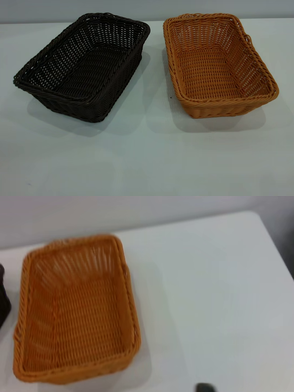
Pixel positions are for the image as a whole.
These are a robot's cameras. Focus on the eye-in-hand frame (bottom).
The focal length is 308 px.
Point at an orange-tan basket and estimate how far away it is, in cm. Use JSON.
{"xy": [76, 307], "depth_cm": 60.8}
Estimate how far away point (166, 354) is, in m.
0.54
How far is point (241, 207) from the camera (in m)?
0.75
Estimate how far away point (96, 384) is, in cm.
51.7
